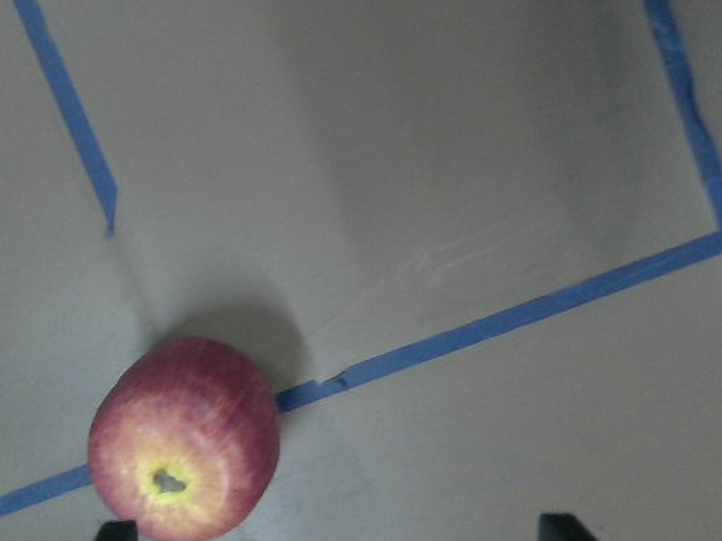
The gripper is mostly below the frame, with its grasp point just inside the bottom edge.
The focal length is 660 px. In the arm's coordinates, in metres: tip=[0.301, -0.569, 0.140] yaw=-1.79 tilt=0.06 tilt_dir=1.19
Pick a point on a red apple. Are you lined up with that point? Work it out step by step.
Red apple: pixel (184, 440)
Going straight down, the gripper lands at: (331, 390)
Error right in the image ≈ -0.054 m
Error up in the image ≈ -0.003 m
Image right, in the arm's axes = (cos(yaw), sin(yaw)) = (cos(-1.79), sin(-1.79)) = (-0.217, -0.976)
Image up, in the arm's axes = (-sin(yaw), cos(yaw)) = (0.976, -0.217)
Move = error right × image right + error up × image up = -0.054 × (-0.217, -0.976) + (-0.003) × (0.976, -0.217) = (0.009, 0.053) m
Target = tip + move = (0.301, -0.569) + (0.009, 0.053) = (0.310, -0.516) m
Length of the move = √(0.009² + 0.053²) = 0.054 m
Lined up (within 0.02 m)? 0.054 ≥ 0.02, so no
